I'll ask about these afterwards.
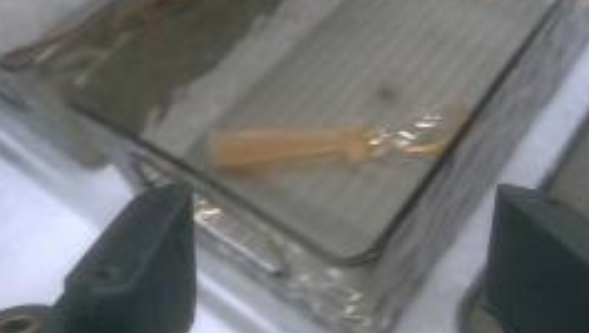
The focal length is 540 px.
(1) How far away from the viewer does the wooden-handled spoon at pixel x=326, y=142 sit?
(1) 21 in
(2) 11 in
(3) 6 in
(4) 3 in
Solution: 2
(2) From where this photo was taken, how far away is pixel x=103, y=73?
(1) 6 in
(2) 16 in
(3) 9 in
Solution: 3
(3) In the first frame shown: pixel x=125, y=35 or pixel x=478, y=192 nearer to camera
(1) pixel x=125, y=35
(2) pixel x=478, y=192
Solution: 2
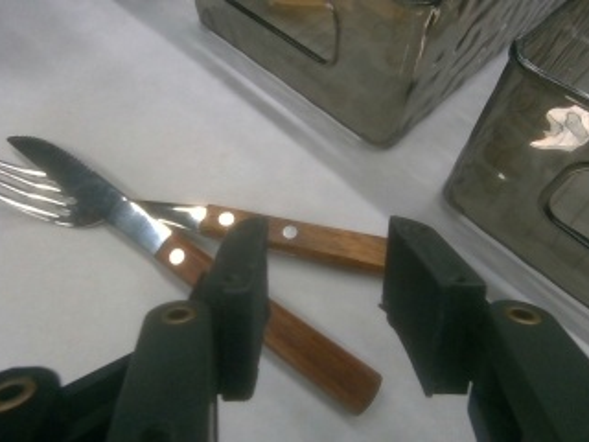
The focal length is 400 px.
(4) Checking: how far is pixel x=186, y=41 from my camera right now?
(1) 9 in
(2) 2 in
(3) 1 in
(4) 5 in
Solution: 1
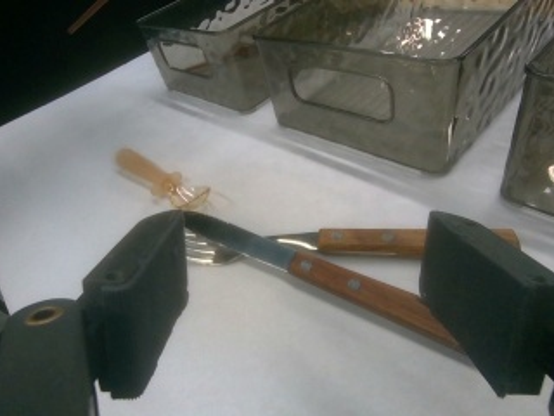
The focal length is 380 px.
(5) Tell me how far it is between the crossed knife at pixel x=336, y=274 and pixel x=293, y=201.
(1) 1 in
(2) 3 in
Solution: 2
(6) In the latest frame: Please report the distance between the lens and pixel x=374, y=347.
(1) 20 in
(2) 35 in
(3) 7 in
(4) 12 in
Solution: 3
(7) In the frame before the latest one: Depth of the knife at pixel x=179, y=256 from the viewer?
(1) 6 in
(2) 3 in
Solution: 1
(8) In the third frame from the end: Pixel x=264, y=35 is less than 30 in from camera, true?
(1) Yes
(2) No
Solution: 1
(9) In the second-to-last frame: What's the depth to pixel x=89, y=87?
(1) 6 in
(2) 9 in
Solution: 2
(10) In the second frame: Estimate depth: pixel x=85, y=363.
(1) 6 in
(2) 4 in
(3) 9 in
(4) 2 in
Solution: 1
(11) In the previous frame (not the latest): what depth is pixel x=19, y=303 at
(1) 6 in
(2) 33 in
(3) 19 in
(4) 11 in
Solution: 1
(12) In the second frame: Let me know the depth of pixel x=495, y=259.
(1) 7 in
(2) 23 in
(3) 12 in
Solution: 1
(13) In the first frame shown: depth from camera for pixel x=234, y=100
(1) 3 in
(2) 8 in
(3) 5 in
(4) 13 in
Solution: 4
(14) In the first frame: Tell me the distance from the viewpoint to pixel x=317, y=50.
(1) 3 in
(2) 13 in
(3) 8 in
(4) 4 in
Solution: 2
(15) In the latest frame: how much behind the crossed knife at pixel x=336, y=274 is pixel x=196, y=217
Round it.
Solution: 2 in
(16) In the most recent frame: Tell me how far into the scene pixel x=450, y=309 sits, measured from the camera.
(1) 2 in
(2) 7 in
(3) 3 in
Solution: 3
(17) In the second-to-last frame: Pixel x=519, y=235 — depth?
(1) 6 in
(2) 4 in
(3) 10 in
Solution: 1
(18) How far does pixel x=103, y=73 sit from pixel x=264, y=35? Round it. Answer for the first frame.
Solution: 4 in
